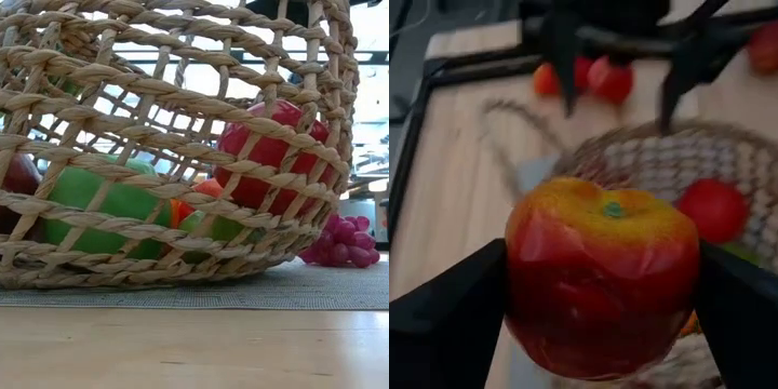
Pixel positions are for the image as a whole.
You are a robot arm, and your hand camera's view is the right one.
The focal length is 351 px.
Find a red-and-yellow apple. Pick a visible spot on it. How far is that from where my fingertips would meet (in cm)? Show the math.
Where the fingertips would meet: pixel (603, 259), depth ≈ 11.0 cm
Red-and-yellow apple: pixel (600, 274), depth ≈ 8.2 cm
Ahead = object depth - fingertip depth = 8.2 - 11.0 = -2.8 cm
Right of the fingertips ≈ -0.3 cm
Down from the fingertips ≈ -0.1 cm
Total distance = sqrt(ahead^2 + right^2 + down^2) = sqrt((-2.8)^2 + (-0.3)^2 + (-0.1)^2) = 2.8 cm
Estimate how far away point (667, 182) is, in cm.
46.8
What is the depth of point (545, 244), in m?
0.086
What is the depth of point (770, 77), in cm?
62.0
